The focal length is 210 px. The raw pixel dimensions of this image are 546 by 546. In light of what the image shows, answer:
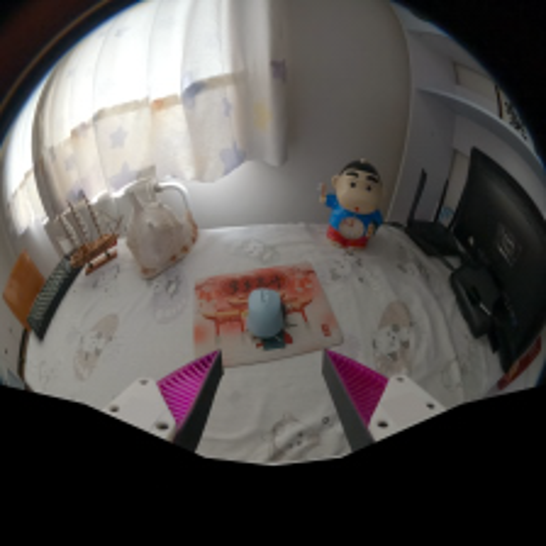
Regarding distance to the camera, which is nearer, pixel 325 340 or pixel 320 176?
pixel 325 340

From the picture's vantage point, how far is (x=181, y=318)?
15.04 inches

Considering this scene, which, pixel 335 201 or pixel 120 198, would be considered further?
pixel 120 198

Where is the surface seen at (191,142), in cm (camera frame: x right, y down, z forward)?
(-23.6, -37.4, 49.9)

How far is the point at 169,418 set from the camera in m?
0.07

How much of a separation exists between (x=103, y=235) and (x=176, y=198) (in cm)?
32.4

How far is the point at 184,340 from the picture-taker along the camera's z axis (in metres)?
0.35

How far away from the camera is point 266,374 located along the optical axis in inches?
12.46

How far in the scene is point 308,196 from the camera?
2.412 feet

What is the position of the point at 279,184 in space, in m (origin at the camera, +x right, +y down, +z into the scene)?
(0.020, -0.305, 0.696)

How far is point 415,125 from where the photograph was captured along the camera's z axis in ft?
1.59

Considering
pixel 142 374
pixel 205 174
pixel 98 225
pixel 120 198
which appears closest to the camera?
pixel 142 374

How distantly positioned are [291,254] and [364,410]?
0.44 meters

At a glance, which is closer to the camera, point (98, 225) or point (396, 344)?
point (396, 344)

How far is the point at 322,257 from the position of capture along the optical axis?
0.50 metres

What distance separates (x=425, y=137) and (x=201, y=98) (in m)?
0.78

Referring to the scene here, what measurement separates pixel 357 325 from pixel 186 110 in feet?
2.22

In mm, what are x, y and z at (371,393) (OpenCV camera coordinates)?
(50, 62, 87)

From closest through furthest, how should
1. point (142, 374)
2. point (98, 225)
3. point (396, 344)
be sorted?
point (142, 374) < point (396, 344) < point (98, 225)

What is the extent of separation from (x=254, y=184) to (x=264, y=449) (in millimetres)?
732

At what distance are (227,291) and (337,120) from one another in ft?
2.01

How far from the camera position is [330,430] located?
0.25 metres

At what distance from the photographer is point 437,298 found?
410mm
